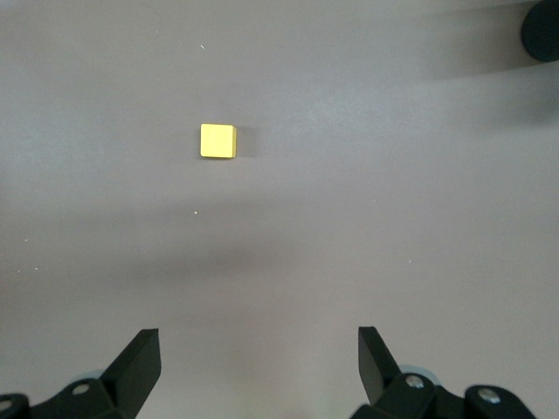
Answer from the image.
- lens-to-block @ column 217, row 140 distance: 520 millimetres.
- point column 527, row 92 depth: 552 millimetres.
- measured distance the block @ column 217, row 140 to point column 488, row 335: 601 millimetres.
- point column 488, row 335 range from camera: 623 millimetres.
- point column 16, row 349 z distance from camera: 638 millimetres.
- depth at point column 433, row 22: 537 millimetres.
